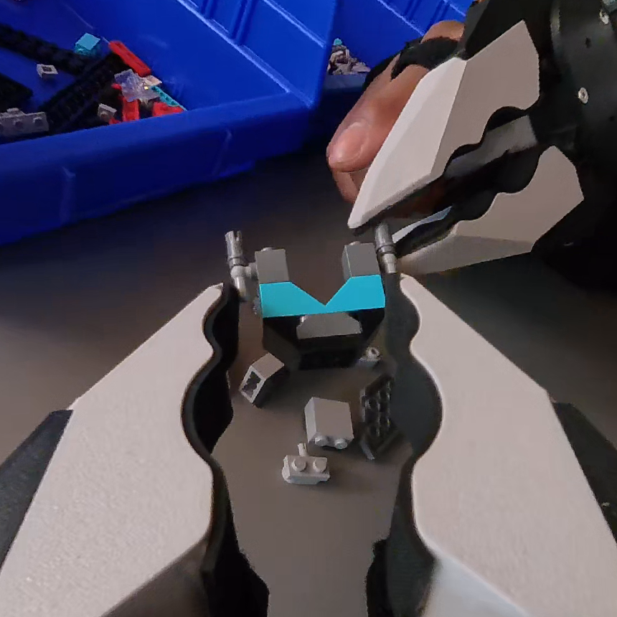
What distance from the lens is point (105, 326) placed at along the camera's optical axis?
219 mm

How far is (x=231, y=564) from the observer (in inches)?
6.84

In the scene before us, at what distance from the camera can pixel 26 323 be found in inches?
8.19

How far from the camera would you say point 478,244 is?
17.8cm

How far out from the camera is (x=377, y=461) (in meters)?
0.226

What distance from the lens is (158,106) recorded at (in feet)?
1.037

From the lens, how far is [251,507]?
192mm

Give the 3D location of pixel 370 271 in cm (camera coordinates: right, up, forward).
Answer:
(1.6, 0.9, 15.2)

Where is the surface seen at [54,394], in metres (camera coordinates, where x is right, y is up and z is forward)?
(-0.086, -0.030, 0.193)

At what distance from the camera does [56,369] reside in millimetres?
200

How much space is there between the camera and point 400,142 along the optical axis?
16.9 cm
